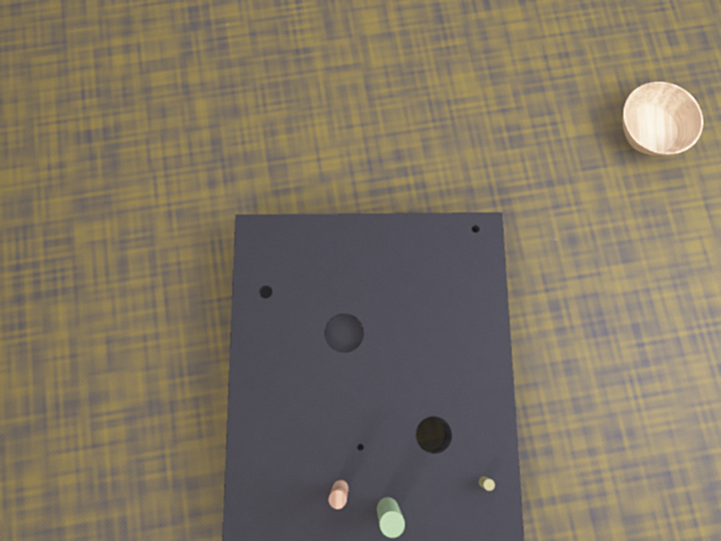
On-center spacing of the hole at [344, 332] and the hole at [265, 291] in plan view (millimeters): 59 mm
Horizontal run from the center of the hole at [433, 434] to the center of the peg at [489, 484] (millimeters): 41 mm
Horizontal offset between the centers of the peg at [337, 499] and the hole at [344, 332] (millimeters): 97 mm
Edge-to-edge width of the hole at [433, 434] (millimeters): 23 mm
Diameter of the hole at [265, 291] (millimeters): 9 mm
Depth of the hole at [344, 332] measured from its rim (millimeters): 7 mm
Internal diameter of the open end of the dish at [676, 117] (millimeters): 56 mm
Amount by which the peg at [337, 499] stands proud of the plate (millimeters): 51 mm
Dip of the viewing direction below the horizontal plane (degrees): 77 degrees
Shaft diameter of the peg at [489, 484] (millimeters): 6 mm
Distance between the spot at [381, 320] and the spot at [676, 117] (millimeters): 279 mm
